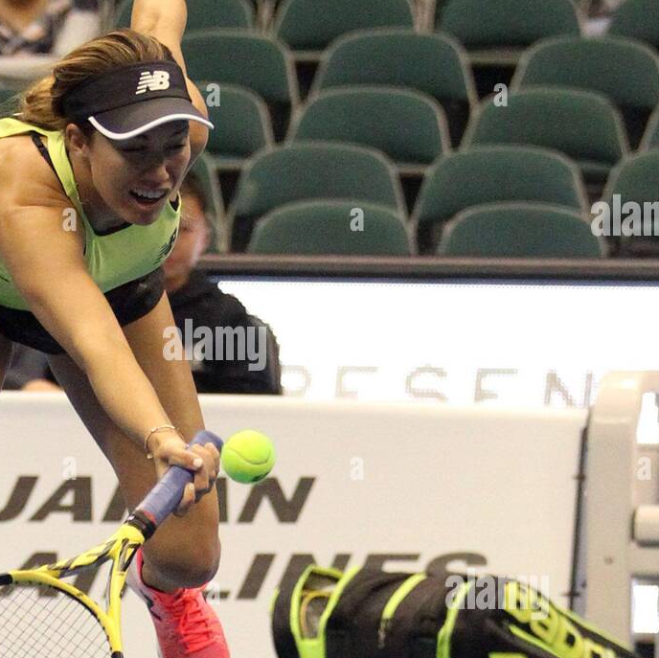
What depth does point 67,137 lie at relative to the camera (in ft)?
15.0

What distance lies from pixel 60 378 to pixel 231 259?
12.3ft

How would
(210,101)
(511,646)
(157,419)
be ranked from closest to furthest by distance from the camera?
(157,419) < (511,646) < (210,101)

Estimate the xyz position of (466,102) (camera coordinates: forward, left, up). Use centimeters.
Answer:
(1087, -63, 104)

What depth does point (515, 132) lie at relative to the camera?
1034 cm

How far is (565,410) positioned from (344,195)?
245 cm

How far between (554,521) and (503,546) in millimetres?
183

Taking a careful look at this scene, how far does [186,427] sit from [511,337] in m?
3.80

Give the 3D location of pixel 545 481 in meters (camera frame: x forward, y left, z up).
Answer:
(7.70, -0.70, -0.50)

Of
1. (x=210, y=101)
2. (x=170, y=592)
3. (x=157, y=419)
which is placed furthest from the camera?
(x=210, y=101)

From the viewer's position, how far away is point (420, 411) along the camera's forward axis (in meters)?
7.73

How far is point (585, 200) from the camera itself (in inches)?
397

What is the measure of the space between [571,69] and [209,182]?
196 centimetres

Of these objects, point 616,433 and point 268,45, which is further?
point 268,45

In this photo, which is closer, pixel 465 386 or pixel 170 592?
pixel 170 592

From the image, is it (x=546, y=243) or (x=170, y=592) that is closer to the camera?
(x=170, y=592)

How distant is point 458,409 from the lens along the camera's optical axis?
7733 millimetres

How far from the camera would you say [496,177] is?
32.4ft

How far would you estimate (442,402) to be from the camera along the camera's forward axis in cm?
780

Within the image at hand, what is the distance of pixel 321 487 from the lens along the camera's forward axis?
770cm

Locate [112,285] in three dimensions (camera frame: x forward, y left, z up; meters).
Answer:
(4.87, 0.45, 0.09)

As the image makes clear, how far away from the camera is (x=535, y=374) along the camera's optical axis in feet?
28.2

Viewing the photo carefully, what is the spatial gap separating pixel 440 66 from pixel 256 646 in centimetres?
395
